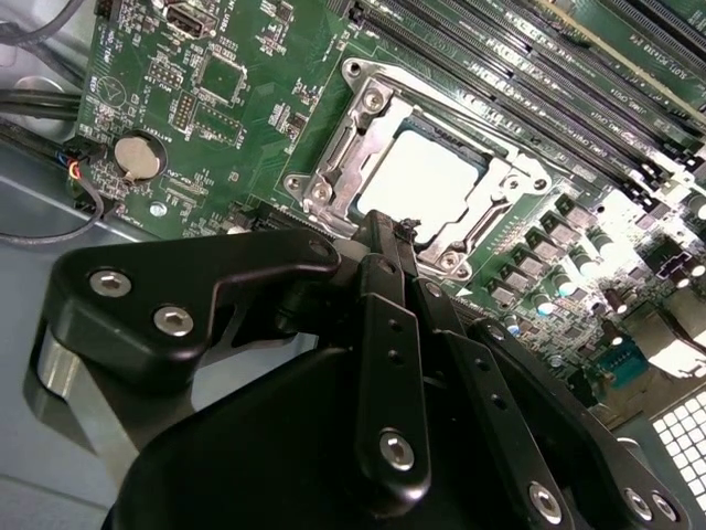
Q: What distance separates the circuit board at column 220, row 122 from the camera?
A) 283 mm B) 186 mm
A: B
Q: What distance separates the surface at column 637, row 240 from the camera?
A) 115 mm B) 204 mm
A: B
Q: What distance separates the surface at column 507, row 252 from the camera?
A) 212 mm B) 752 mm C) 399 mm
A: A
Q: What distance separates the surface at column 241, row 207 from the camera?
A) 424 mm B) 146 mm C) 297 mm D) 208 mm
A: D
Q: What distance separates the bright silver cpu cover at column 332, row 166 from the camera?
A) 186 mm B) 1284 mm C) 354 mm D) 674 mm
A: A
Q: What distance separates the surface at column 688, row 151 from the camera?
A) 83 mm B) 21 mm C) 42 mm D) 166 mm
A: D
